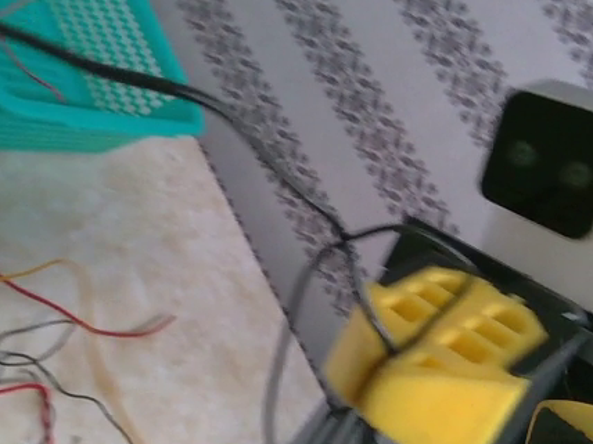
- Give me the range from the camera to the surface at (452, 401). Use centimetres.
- The depth is 13.6 centimetres.
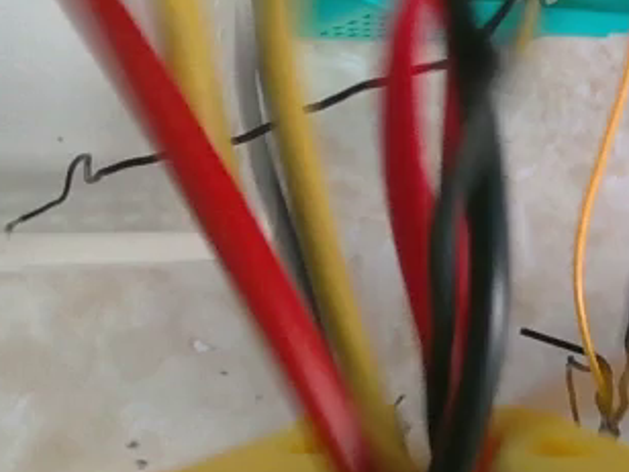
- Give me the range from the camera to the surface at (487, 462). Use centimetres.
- The depth is 8.0 centimetres.
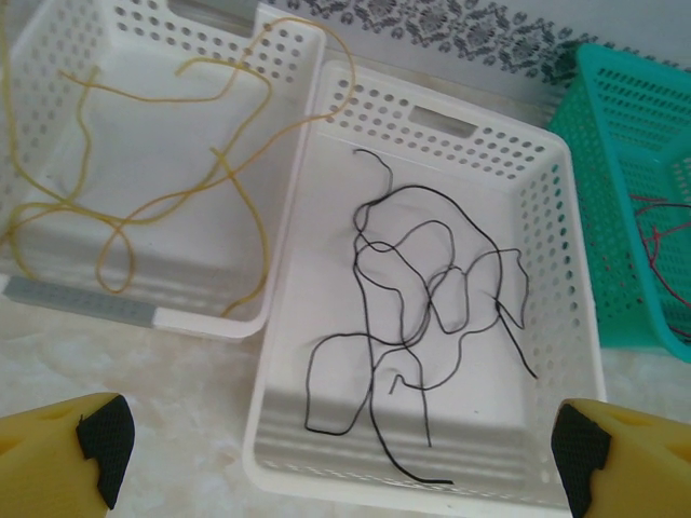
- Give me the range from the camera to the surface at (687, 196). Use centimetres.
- The depth is 54.2 centimetres.
